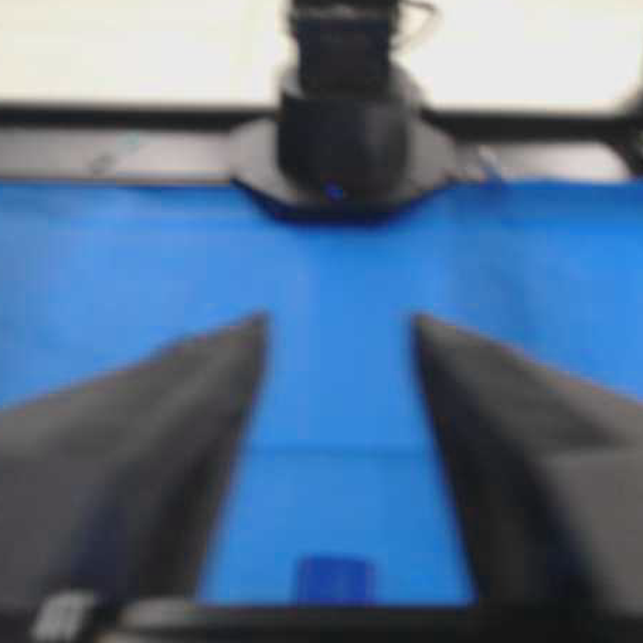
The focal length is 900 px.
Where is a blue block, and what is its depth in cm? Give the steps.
Location: (336, 579)
Endpoints: (295, 579), (374, 579)
Apparent size = 374 − 295 = 79 px
Real size ≈ 3.7 cm
Distance = focal length × real size / apparent size = 900 × 3.7 / 79 = 42.2 cm
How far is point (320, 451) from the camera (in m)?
0.54
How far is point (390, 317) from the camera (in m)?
0.64
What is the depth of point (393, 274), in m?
0.69
